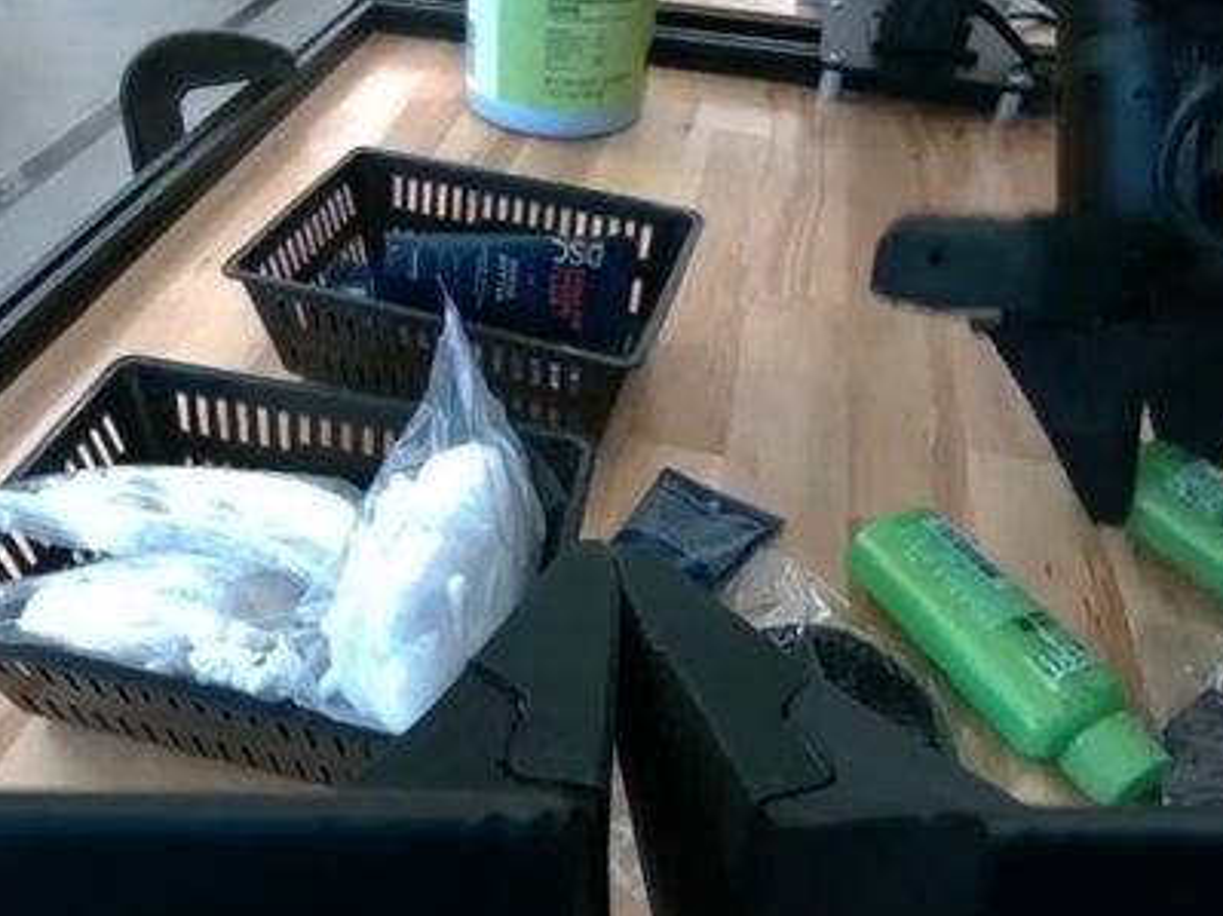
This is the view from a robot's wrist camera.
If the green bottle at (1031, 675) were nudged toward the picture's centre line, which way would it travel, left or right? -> Left
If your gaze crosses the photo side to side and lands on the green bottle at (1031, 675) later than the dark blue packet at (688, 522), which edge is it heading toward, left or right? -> Right
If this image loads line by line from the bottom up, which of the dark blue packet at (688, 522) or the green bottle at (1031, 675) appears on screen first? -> The green bottle
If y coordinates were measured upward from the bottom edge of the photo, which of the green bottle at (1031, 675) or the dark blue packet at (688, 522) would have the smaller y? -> The green bottle
